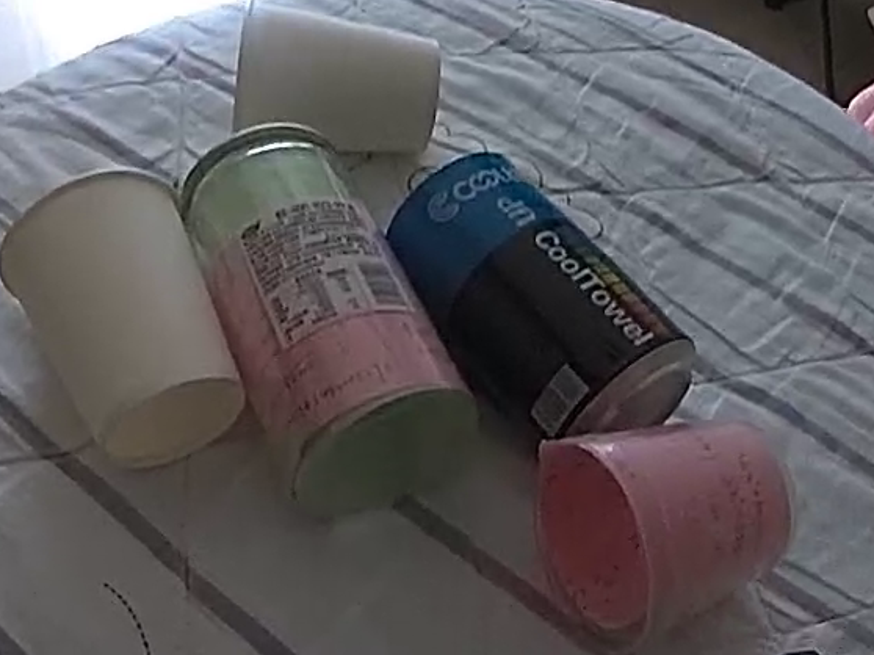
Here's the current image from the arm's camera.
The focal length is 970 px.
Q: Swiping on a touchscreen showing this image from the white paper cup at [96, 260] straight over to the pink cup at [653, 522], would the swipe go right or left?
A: Right
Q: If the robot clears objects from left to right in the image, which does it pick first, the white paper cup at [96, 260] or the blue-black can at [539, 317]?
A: The white paper cup
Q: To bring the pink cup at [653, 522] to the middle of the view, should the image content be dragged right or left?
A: Left
